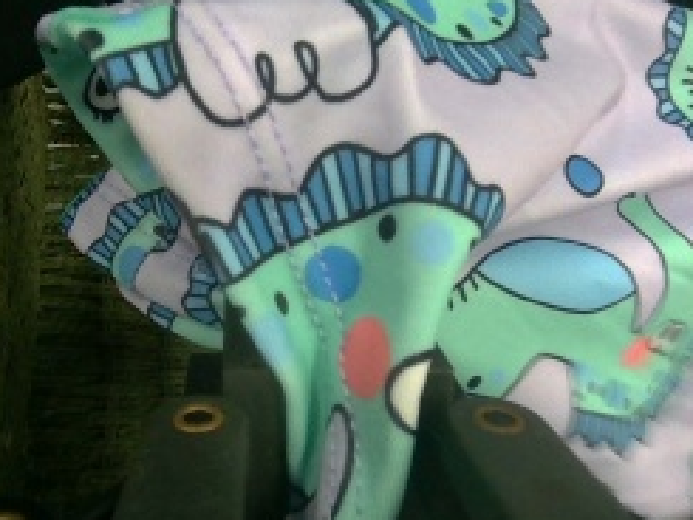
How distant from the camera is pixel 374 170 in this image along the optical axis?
0.273 feet

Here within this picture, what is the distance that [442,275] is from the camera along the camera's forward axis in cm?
8.3

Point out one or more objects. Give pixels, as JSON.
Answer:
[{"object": "cloth", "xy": [502, 159]}, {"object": "basket wall", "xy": [21, 298]}]

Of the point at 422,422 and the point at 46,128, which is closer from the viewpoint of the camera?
the point at 422,422

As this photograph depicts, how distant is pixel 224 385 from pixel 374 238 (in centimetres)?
2.7

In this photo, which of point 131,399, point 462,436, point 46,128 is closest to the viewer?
point 462,436

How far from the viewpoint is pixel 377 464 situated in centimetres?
7.7

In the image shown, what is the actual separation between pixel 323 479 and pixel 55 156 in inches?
10.90

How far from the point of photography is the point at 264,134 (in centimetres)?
7.7

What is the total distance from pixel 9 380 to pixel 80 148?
0.145 meters

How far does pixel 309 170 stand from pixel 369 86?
14 millimetres

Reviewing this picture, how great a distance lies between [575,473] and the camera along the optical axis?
6.7cm

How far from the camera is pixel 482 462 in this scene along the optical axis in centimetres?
6.7

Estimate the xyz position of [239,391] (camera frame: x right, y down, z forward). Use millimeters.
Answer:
(-13, 16, 75)

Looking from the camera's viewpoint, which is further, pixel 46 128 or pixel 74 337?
pixel 46 128

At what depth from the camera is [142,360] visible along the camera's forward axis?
0.270 m

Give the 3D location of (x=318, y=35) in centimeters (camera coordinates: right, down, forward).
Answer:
(-0.4, -2.9, 8.1)

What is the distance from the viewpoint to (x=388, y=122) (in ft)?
0.274
